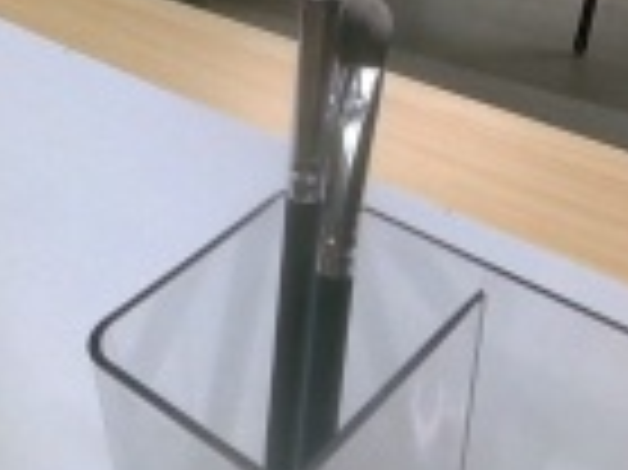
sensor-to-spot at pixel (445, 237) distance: 13 inches
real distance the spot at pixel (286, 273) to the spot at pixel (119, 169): 8 inches
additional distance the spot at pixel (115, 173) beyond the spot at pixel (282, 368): 8 inches
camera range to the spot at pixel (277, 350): 7 inches
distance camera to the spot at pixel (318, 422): 7 inches
